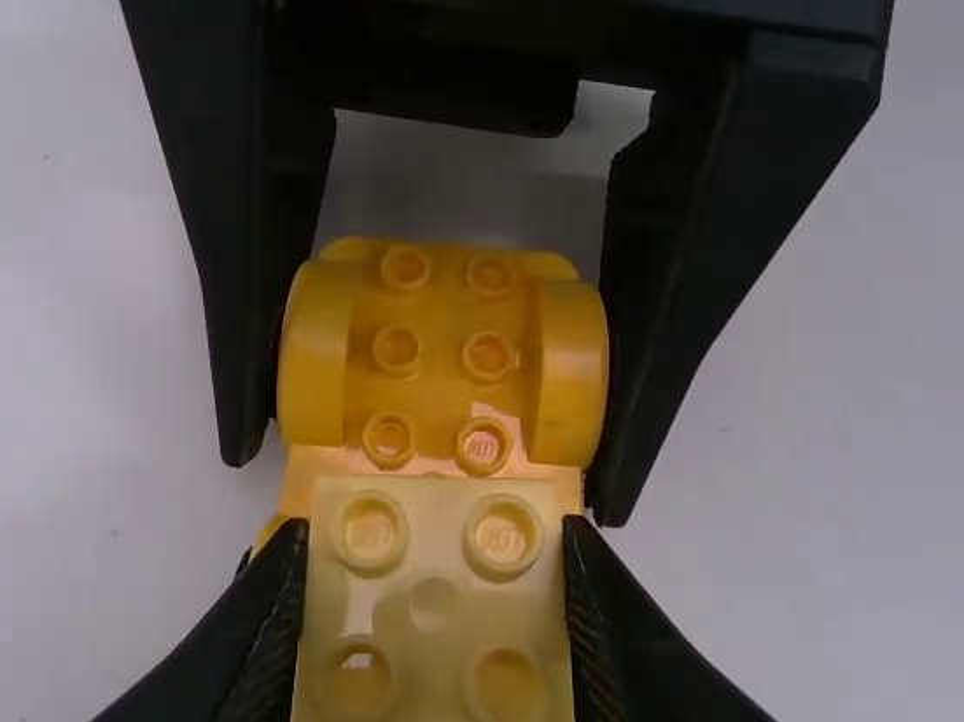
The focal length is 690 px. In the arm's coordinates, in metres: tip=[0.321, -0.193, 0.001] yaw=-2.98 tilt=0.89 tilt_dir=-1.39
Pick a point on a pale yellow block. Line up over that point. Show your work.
Pale yellow block: pixel (433, 630)
Going straight down, the gripper lands at: (422, 560)
Offset right in the image ≈ 0.002 m
Offset up in the image ≈ -0.009 m
Image right, in the arm's axes = (cos(yaw), sin(yaw)) = (cos(-2.98), sin(-2.98)) = (-0.987, -0.161)
Image up, in the arm's axes = (-sin(yaw), cos(yaw)) = (0.161, -0.987)
Move = offset right * image right + offset up * image up = 0.002 * (-0.987, -0.161) + (-0.009) * (0.161, -0.987) = (-0.003, 0.009) m
New position = tip + move = (0.321, -0.193) + (-0.003, 0.009) = (0.318, -0.184) m
Length of the move = sqrt((-0.003)^2 + 0.009^2) = 0.009 m
Lined up before the move (within 0.02 m)? 0.009 < 0.02, so yes
